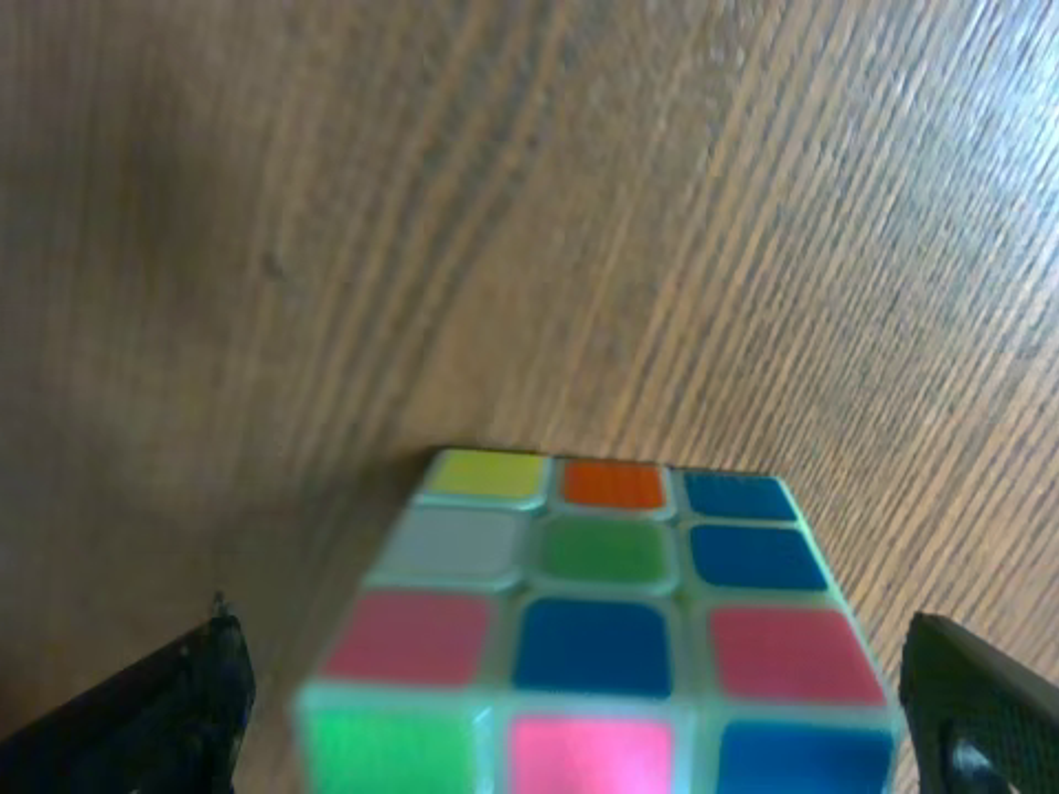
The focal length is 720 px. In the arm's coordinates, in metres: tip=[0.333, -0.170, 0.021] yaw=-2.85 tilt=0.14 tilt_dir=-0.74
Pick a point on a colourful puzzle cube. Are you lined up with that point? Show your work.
Colourful puzzle cube: at (596, 642)
Where the gripper would land: (571, 545)
Offset right in the picture ≈ 0.006 m
Offset up in the picture ≈ 0.016 m, after correcting for the viewing angle (in raw pixels, the point is below the landing spot)
Picture right, in the arm's axes = (cos(yaw), sin(yaw)) = (cos(-2.85), sin(-2.85)) = (-0.958, -0.287)
Picture up, in the arm's axes = (-sin(yaw), cos(yaw)) = (0.287, -0.958)
Move = offset right × picture right + offset up × picture up = 0.006 × (-0.958, -0.287) + 0.016 × (0.287, -0.958) = (-0.001, -0.017) m
Goal = tip + move = (0.333, -0.170) + (-0.001, -0.017) = (0.332, -0.187) m
Length of the move = √((-0.001)² + (-0.017)²) = 0.017 m
Lined up (within 0.02 m)? 0.017 < 0.02, so yes
